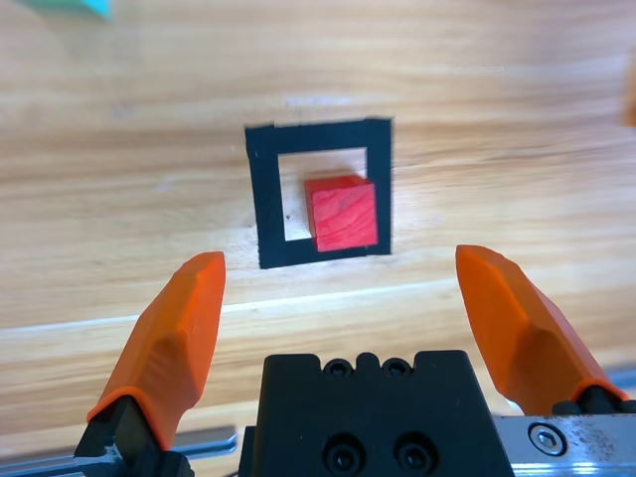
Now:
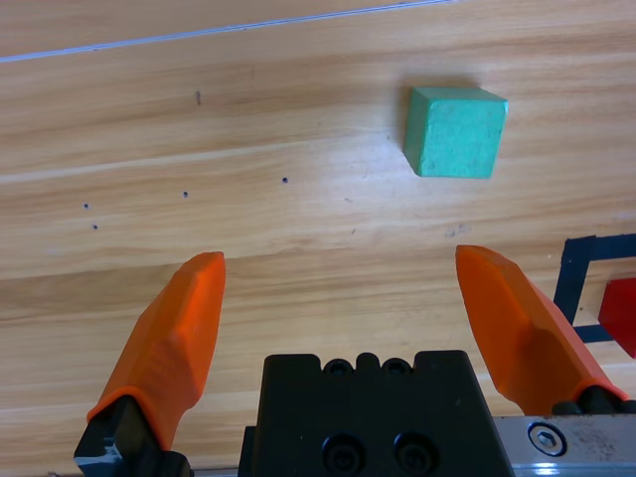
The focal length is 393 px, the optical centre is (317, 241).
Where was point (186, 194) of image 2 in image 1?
out of view
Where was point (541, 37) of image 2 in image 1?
out of view
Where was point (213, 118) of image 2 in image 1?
out of view
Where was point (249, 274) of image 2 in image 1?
out of view
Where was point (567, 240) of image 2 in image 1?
[247, 129]
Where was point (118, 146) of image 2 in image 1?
out of view
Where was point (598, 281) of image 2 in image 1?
[295, 182]
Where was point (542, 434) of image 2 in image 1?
on the gripper
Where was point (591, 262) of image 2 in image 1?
[280, 157]
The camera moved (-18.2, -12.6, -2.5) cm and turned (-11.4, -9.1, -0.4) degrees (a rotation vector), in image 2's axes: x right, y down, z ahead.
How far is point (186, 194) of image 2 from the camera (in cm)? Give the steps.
Same point in image 1: out of view, so can't triangulate
Estimated depth ≈ 25.8 cm
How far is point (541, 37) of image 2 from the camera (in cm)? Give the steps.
Same point in image 1: out of view, so can't triangulate
Estimated depth ≈ 21.1 cm
